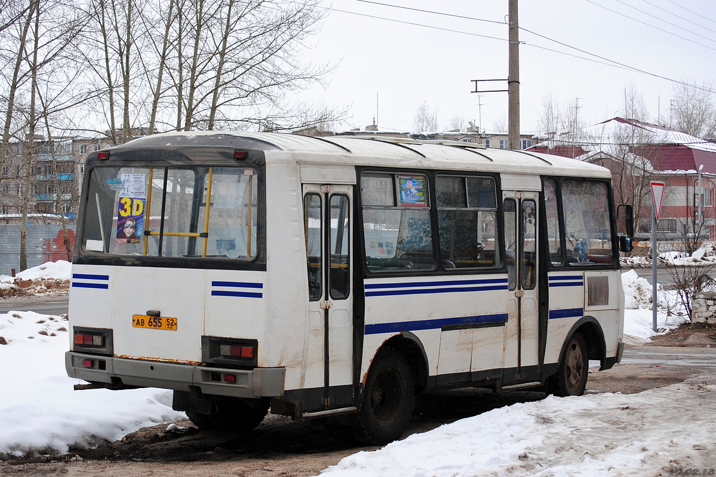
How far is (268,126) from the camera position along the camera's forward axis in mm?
22047

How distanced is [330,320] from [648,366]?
27.8ft

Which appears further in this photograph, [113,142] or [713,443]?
[113,142]

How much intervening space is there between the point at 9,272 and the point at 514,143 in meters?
26.6

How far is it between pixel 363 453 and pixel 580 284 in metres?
5.09

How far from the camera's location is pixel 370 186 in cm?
830

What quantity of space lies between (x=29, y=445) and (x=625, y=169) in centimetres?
5778

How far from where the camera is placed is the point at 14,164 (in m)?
25.2

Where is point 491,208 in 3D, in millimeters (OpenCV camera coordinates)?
(1524, -343, 9766)

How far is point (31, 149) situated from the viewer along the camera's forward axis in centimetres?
2277

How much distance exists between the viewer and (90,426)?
27.3 ft

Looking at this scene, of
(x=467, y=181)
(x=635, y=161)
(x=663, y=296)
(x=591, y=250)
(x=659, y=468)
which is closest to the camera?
(x=659, y=468)

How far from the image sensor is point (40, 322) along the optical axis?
13.6m

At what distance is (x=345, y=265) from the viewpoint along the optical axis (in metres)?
7.94

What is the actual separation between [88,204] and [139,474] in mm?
2906

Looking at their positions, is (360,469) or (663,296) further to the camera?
(663,296)

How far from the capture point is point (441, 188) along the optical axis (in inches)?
359

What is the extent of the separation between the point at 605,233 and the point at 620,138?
5292cm

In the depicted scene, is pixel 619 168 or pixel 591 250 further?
pixel 619 168

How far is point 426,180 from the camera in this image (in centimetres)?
892

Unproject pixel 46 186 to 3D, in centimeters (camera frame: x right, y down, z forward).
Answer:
(-1285, -213, 3538)

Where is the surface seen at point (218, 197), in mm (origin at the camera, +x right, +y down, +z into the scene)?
(-1226, -365, 7551)

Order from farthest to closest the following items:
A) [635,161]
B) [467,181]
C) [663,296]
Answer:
[635,161] → [663,296] → [467,181]
